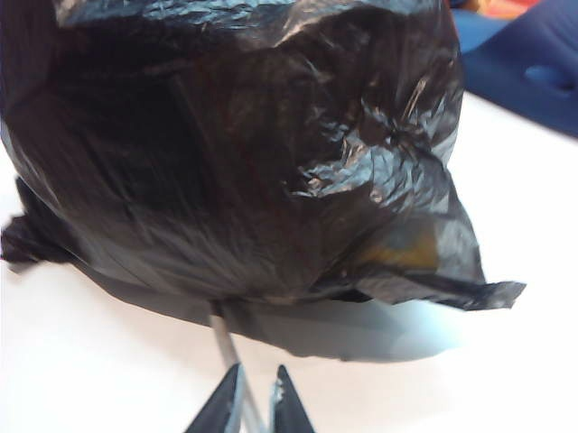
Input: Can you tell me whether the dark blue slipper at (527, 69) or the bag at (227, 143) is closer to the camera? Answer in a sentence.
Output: Between the bag at (227, 143) and the dark blue slipper at (527, 69), the nearer to the camera turns out to be the bag.
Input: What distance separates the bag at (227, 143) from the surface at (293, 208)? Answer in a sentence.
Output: The estimated distance from the surface at (293, 208) to the bag at (227, 143) is 0.032 m.
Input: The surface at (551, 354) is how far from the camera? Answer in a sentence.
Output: The surface at (551, 354) lies at roughly 0.196 m from the camera.
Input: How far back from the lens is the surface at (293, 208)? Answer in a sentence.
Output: The surface at (293, 208) appears at a camera distance of 0.140 m.
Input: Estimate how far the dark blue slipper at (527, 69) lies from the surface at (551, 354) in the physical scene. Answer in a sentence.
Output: Going straight from the surface at (551, 354) to the dark blue slipper at (527, 69) covers 0.228 m.
